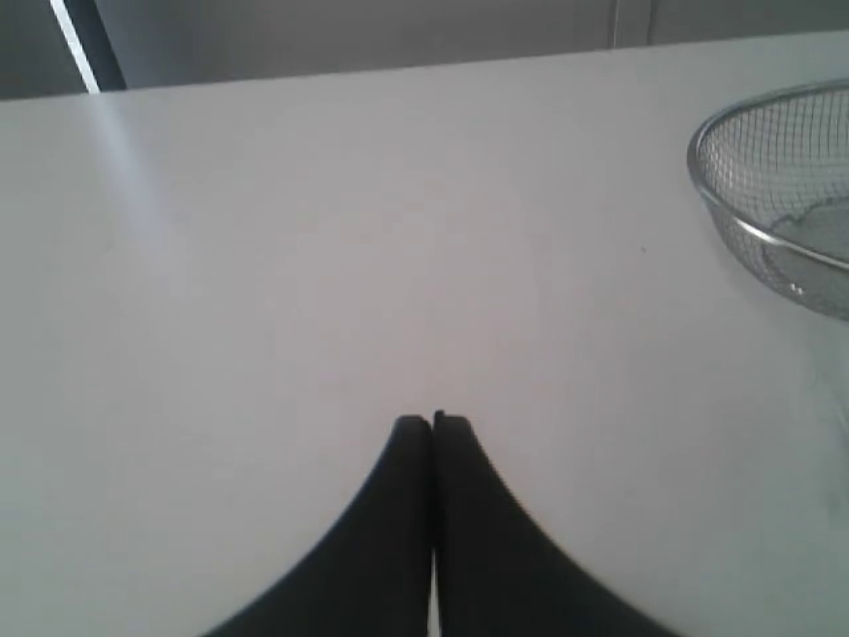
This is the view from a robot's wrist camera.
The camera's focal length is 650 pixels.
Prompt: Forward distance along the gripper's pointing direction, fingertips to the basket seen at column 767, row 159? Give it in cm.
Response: 35.6 cm

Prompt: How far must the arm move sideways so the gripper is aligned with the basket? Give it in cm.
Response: Right: 23.6 cm

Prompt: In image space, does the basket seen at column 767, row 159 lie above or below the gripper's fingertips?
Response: Above

